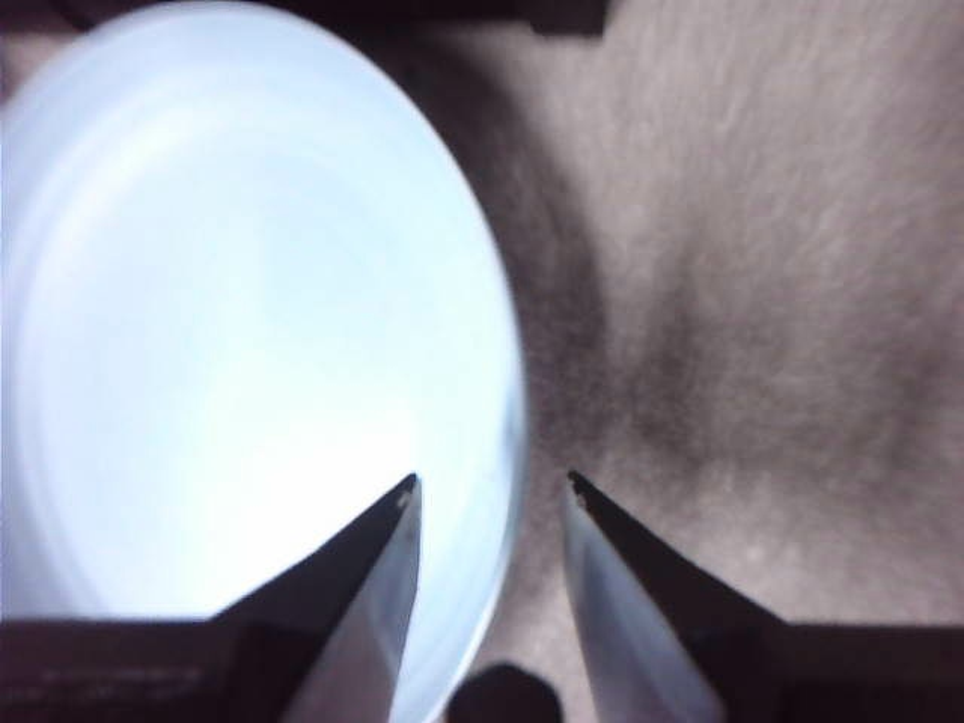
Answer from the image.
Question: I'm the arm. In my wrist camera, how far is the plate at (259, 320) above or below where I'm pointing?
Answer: 1.2 centimeters up

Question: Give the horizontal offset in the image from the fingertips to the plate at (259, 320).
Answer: 6.7 centimeters left

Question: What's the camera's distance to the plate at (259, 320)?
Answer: 19.5 centimeters

